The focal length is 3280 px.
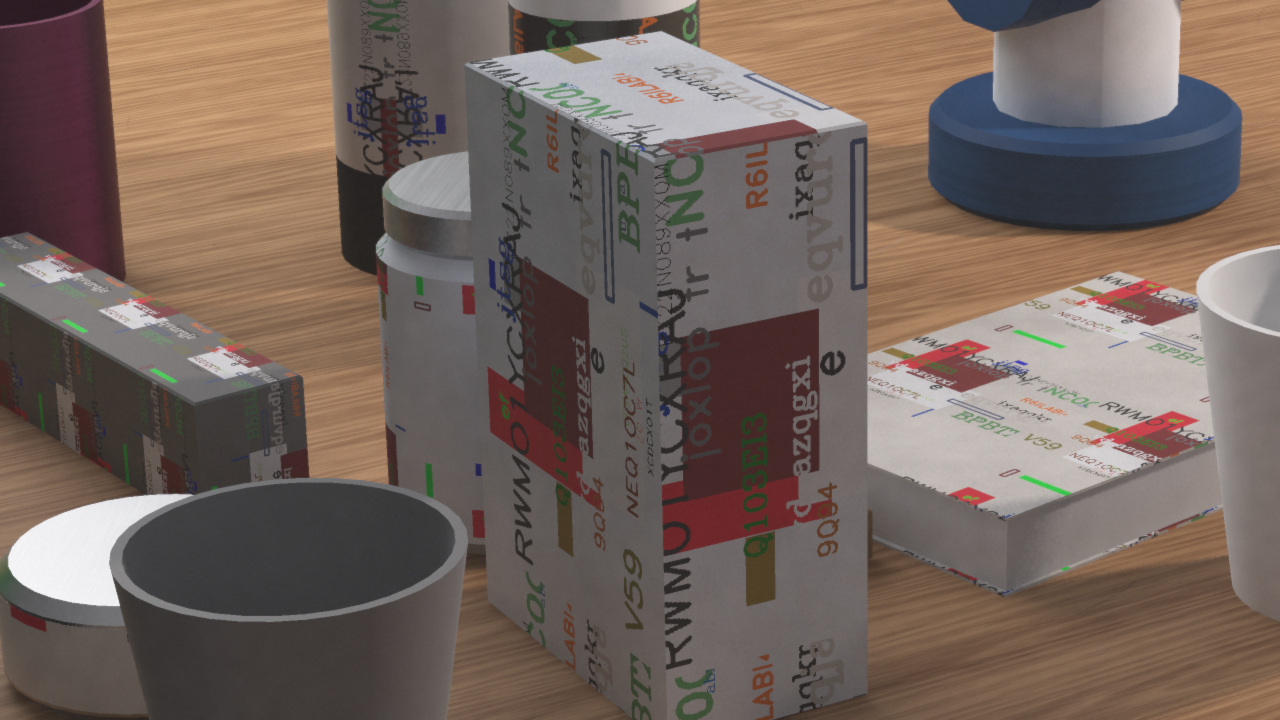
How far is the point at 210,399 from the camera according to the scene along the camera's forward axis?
99.6 centimetres

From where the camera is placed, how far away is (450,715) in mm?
886

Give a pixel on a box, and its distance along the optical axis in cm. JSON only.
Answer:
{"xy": [673, 374], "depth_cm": 82.9}

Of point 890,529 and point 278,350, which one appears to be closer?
point 890,529

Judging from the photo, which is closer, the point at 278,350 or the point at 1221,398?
the point at 1221,398

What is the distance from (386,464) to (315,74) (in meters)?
0.480

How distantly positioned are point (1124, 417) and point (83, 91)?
1.344 feet

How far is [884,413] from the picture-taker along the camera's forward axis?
1019mm

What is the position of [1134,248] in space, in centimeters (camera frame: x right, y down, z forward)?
(18.7, -4.2, 124.1)

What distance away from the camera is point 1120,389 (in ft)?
3.392

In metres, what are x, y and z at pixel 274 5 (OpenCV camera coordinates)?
(-0.181, -0.176, 1.625)

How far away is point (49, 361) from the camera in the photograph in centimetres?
107.2

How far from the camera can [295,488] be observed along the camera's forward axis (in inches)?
32.37

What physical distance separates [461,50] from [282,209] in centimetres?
15.2

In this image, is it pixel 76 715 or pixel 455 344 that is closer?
pixel 76 715

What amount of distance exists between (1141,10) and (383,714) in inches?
23.34

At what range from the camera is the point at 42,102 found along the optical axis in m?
1.176

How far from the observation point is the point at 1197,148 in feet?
4.130
